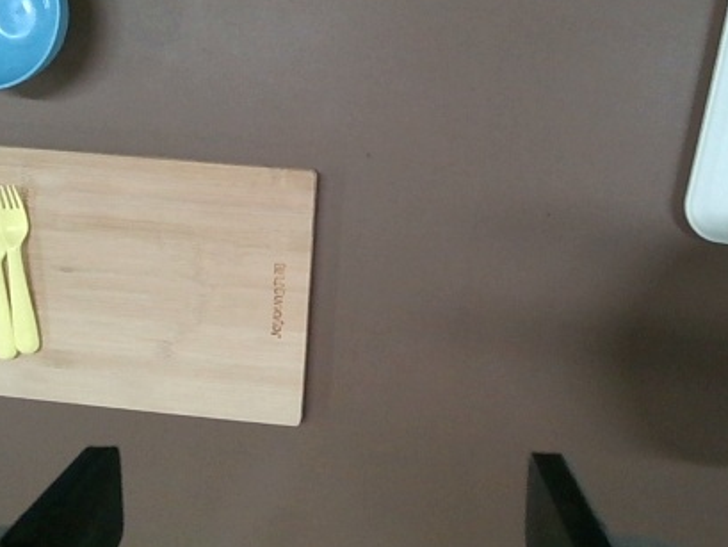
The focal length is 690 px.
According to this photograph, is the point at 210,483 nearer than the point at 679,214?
No

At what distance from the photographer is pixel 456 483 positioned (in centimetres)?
67.2

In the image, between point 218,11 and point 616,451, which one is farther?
point 616,451

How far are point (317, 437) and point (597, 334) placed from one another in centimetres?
27.8

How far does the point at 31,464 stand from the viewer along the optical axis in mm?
691

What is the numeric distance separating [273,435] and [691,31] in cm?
52.1

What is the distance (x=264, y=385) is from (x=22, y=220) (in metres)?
0.27

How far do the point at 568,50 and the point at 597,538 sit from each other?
1.738 ft

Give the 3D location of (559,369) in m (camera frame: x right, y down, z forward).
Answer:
(0.180, 0.088, 0.641)

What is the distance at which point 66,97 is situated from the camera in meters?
0.61

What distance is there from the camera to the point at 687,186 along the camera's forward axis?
596 millimetres

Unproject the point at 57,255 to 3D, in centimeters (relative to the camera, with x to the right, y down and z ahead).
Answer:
(-27.9, -1.7, 62.8)

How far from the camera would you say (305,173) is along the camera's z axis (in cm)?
59.9

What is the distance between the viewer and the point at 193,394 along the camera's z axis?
653 mm

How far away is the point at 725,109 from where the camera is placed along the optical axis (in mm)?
577

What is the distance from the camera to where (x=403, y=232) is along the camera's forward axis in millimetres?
618

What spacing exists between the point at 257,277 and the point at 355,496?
0.775 ft

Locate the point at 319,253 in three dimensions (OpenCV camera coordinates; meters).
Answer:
(-0.040, -0.018, 0.626)

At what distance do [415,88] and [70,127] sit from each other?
12.22 inches

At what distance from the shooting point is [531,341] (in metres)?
0.64
